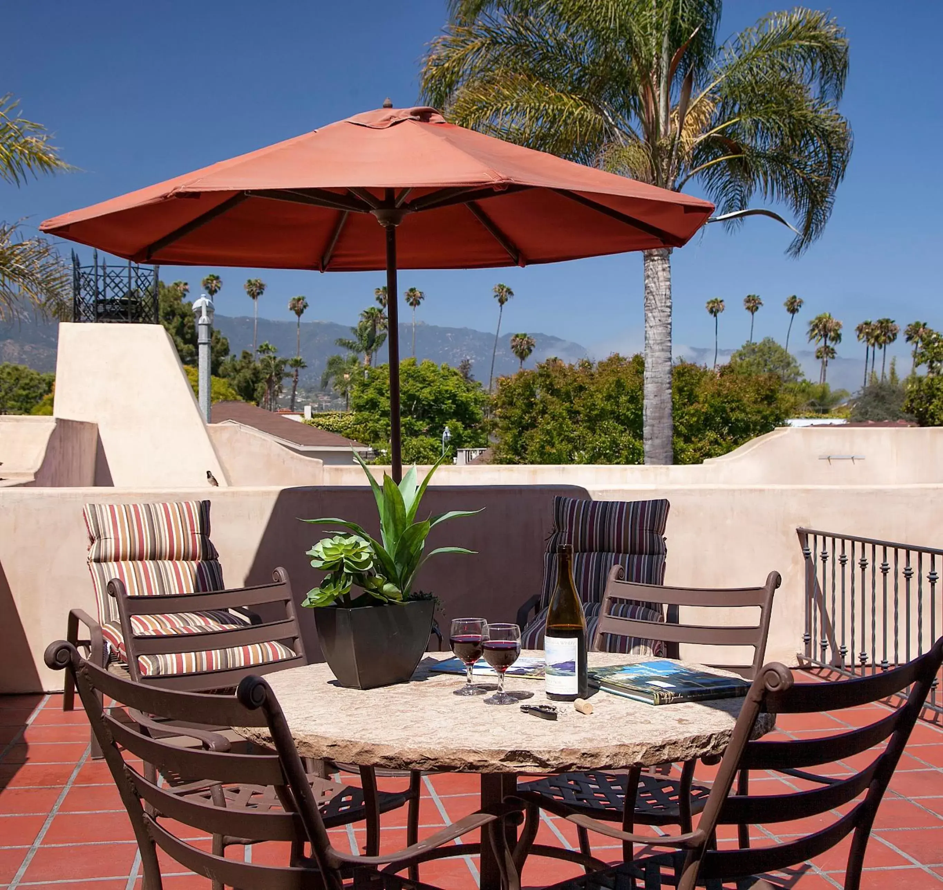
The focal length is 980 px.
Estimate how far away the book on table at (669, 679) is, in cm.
239.6
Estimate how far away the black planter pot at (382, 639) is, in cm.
240.6
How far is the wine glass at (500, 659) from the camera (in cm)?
229.3
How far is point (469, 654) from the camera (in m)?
2.357
